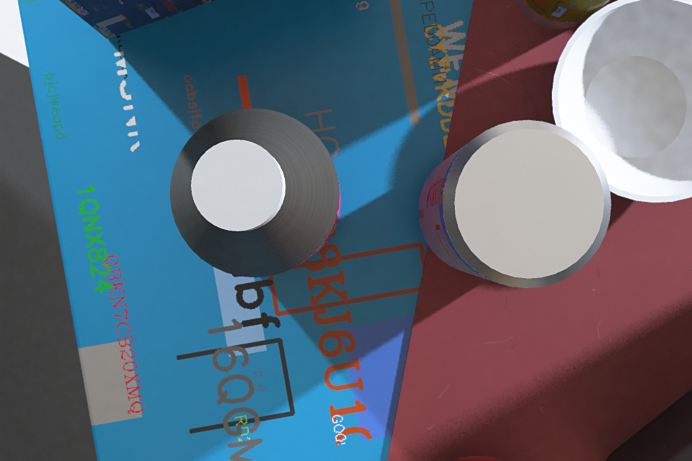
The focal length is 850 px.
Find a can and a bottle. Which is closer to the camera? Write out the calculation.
Can: at (517, 205), depth ≈ 32.8 cm
Bottle: at (255, 193), depth ≈ 27.7 cm
Compare the depths: 27.7 < 32.8
Closer to the camera: bottle
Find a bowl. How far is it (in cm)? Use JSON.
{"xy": [632, 96], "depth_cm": 44.6}
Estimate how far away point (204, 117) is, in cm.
45.2
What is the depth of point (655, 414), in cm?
45.0
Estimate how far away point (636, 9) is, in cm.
42.4
